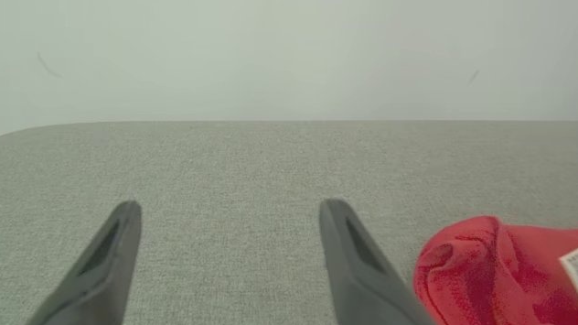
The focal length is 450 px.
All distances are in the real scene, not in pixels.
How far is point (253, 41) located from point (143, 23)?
0.489ft

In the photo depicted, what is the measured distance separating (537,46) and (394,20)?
0.640ft

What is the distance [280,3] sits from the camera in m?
0.591

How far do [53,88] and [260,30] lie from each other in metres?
0.307

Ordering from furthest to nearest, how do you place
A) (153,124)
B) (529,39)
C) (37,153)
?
(529,39) > (153,124) > (37,153)

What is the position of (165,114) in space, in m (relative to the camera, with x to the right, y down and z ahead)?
(-0.182, -0.070, 0.644)

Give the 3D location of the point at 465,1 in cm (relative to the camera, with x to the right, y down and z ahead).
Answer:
(21.9, -20.1, 60.9)

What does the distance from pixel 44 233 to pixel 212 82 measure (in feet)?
1.268

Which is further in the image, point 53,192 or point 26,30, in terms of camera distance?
point 26,30

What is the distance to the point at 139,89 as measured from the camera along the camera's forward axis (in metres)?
0.624

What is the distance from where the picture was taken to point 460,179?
0.357m

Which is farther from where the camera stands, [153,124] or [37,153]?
[153,124]

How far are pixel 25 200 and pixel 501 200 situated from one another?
355mm

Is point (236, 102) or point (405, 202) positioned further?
point (236, 102)

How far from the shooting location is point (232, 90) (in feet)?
2.091

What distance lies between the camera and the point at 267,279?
0.825 ft

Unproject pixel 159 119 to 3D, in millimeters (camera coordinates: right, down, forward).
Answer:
(-190, -64, 645)

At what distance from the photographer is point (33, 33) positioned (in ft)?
1.902

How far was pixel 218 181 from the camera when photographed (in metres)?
0.343

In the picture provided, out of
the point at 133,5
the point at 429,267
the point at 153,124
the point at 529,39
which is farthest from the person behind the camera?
the point at 529,39

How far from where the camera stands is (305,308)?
0.236 meters

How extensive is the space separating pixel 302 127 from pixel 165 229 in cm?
20.2

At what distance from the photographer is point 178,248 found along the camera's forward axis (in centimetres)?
27.2
